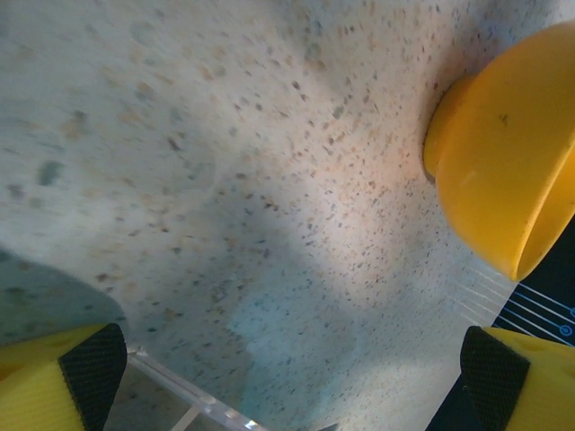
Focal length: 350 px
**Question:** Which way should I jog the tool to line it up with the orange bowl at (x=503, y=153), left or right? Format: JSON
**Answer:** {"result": "right"}

